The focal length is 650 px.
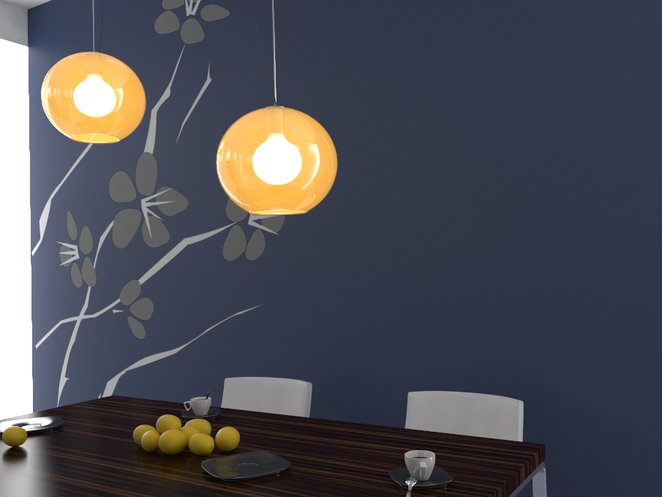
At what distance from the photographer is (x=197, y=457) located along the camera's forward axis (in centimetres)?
202

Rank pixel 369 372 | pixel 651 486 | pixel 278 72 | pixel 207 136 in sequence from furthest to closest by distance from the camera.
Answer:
pixel 207 136
pixel 278 72
pixel 369 372
pixel 651 486

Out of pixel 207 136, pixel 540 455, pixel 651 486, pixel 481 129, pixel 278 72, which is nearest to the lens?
pixel 540 455

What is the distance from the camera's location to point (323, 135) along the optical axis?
1.85 metres

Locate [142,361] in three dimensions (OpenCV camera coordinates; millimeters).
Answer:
(-1283, 771, 4417)

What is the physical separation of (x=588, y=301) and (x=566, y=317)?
0.12 metres

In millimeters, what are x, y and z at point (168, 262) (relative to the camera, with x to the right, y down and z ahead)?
(-1074, 92, 4297)

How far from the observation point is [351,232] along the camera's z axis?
140 inches

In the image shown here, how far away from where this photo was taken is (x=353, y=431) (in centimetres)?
228

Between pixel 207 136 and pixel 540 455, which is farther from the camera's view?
pixel 207 136

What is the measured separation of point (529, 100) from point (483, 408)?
144 centimetres

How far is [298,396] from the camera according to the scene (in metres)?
3.23

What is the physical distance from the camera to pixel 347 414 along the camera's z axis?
3548 mm

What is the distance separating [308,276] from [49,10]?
3151mm

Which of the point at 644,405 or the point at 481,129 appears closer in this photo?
the point at 644,405

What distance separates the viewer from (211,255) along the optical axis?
410 cm

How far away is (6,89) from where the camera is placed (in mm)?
5322

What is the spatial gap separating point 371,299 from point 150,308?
5.59 ft

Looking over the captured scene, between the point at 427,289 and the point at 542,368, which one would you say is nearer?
the point at 542,368

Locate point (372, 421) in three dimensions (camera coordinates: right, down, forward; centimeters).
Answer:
(22, 92, 347)

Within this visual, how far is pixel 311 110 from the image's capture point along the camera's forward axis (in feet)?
12.2

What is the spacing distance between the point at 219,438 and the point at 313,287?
67.0 inches

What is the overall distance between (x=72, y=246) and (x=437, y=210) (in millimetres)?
2908
